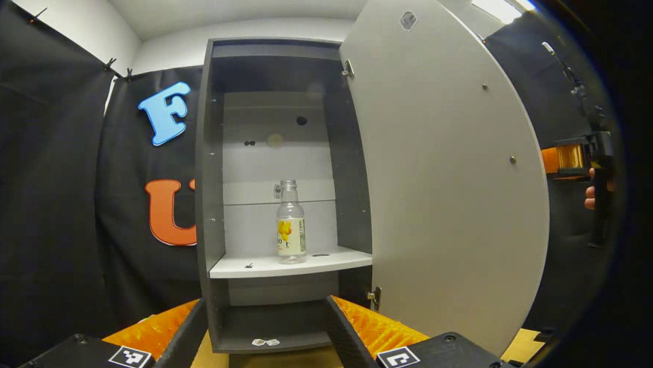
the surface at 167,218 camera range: 726 mm
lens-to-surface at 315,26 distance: 1561 mm
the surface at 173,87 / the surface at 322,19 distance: 1495 mm
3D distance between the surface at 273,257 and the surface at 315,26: 1963 mm
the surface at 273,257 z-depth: 550 mm
